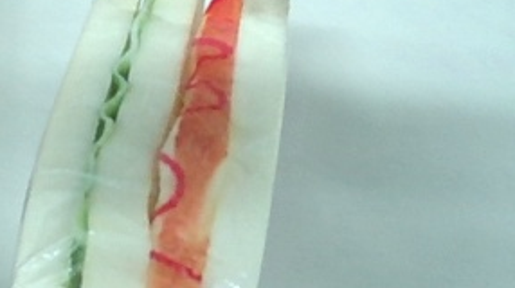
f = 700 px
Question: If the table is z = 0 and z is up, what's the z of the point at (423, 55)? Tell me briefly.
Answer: Its height is 0.000 m.

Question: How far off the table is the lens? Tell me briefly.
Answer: The camera is at 0.248 m.

